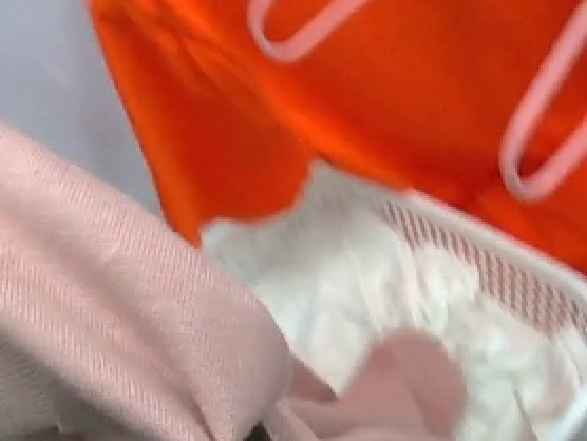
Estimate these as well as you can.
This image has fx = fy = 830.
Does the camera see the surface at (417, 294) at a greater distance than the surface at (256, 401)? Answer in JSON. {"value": true}
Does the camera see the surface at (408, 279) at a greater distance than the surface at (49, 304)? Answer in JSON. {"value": true}
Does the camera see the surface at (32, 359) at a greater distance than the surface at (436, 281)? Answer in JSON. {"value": false}
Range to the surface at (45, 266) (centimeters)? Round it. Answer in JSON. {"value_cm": 13}
